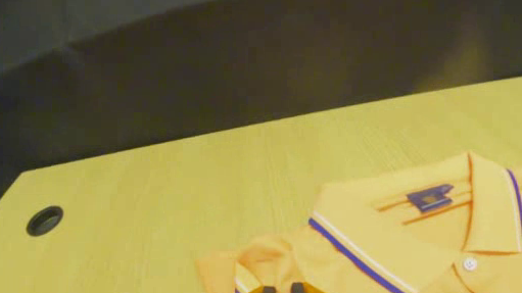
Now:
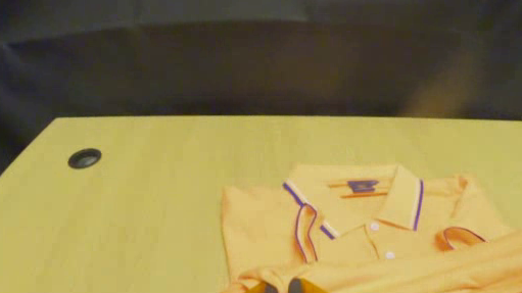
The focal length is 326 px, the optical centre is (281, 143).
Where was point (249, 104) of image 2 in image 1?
[244, 110]
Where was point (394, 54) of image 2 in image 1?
[417, 9]
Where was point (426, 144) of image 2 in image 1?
[490, 118]
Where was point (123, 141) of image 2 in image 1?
[89, 190]
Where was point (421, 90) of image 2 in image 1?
[463, 51]
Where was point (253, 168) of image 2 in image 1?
[263, 201]
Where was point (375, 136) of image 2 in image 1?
[423, 120]
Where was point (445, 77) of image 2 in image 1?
[484, 29]
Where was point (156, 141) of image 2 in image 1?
[131, 181]
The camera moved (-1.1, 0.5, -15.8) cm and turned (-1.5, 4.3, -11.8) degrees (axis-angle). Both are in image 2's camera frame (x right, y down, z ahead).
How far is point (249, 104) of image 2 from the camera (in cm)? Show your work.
Match in image 1: (244, 110)
Lens distortion: too large to triangulate
Depth by eye ~ 58.4 cm
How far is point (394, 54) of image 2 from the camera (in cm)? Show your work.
Match in image 1: (417, 9)
Lens distortion: too large to triangulate
Depth by eye ~ 55.1 cm
